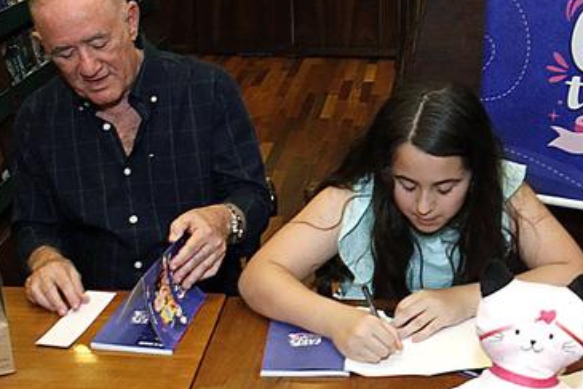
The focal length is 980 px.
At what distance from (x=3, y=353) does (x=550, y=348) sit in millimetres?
849

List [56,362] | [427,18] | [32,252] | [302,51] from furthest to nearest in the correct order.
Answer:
[302,51] > [427,18] > [32,252] > [56,362]

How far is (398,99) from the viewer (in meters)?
1.78

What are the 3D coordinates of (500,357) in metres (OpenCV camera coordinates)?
(0.26, 0.20, 1.18)

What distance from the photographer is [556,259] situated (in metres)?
1.74

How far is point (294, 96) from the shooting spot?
256 inches

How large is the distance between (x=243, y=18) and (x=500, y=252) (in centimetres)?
589

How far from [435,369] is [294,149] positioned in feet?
13.1

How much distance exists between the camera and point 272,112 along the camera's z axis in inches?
242

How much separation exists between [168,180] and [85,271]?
277mm

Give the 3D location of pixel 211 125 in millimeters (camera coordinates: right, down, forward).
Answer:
(-174, -153, 2209)

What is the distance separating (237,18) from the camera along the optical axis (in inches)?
293

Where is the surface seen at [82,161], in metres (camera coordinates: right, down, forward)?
(-0.44, -0.07, 2.13)

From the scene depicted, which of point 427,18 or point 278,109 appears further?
point 278,109

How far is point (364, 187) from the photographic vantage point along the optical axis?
183 cm

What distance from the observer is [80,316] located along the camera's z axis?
5.74ft

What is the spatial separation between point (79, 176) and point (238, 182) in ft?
1.12

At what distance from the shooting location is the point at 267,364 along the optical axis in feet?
5.10

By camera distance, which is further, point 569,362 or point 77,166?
point 77,166

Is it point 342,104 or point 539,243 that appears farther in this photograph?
point 342,104

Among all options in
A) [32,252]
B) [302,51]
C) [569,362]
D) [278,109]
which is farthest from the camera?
[302,51]

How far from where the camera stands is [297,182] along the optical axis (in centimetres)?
494

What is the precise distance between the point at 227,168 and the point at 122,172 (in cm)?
23
